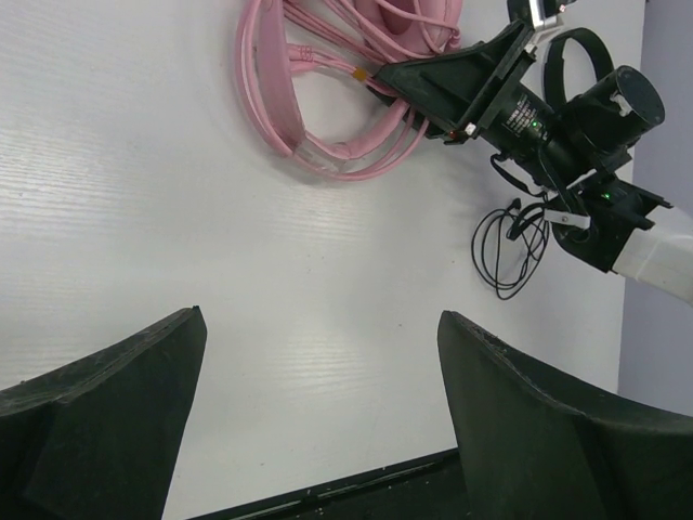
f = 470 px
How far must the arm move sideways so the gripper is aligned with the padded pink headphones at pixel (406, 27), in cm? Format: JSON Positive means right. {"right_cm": 6}
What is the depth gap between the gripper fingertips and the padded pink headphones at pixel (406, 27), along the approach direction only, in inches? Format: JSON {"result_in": 12}
